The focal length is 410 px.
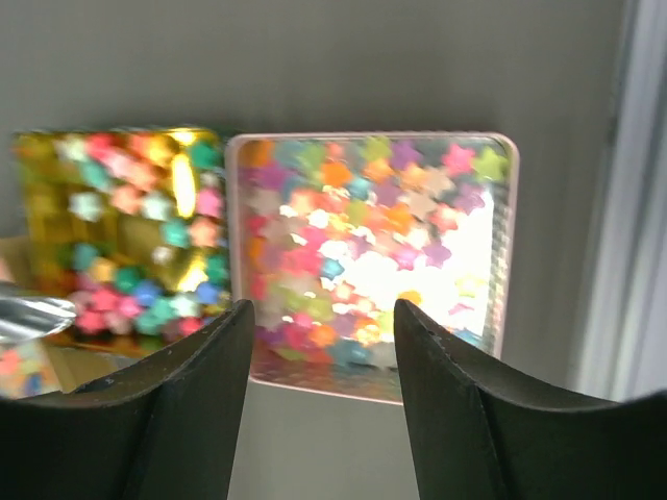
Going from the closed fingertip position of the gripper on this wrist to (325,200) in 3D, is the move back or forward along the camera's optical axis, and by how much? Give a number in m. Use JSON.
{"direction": "forward", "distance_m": 0.138}

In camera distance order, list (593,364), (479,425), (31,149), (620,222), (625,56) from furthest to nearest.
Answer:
(31,149) → (593,364) → (620,222) → (625,56) → (479,425)

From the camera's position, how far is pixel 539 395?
0.223 ft

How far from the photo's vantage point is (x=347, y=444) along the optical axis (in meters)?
0.341

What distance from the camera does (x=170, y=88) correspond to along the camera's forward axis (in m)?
0.308

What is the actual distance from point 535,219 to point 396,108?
117 millimetres

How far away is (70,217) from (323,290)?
226mm

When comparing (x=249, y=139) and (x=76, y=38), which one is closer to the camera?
(x=249, y=139)

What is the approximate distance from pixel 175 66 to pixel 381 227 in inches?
7.73

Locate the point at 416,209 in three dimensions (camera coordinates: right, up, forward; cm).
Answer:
(5.6, 2.9, 27.6)

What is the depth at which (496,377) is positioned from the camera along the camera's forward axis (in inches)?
3.18

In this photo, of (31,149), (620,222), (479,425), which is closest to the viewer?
(479,425)

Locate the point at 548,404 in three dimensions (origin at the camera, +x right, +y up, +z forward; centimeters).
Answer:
(3.3, -2.3, 6.2)

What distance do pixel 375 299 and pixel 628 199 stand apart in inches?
6.94

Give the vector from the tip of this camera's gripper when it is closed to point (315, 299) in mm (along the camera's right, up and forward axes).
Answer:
(-10, -14, 158)

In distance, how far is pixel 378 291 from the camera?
297 mm

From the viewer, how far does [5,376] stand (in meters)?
0.415

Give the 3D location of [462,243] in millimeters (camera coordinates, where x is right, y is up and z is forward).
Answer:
(87, 7, 276)

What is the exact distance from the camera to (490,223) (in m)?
0.269

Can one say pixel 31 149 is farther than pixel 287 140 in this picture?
Yes

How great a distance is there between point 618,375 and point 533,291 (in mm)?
85

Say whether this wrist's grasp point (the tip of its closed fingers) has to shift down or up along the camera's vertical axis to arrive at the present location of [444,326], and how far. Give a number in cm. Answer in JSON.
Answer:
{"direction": "down", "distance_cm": 3.2}

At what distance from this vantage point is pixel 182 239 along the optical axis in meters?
0.322

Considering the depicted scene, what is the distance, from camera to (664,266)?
0.256 metres

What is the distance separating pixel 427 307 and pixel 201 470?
225 mm

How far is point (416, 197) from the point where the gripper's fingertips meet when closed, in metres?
0.149

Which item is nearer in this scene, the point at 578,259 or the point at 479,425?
the point at 479,425
